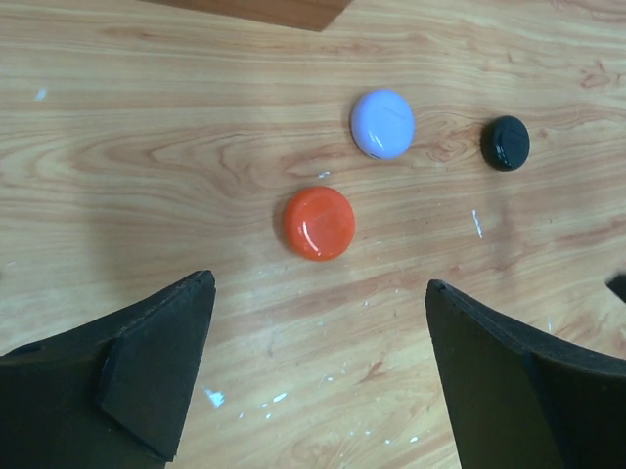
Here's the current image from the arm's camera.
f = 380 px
The black case at 505,143, relative to the gripper: left side or right side?
[a] right
[b] left
Answer:
a
How much reach is still needed along the approach axis to get level with the orange-red case at 319,223?
[a] 6.3 inches
[b] 3.2 inches
[c] 1.6 inches
[d] 12.3 inches
Answer:
b
Estimate depth: the lilac case at 382,123.
[a] 5.3 inches
[b] 10.4 inches
Answer:
b
Report the distance the black case at 505,143 lies ahead of the fingertips along the gripper's heading.
[a] 7.7 inches
[b] 3.9 inches
Answer:
a
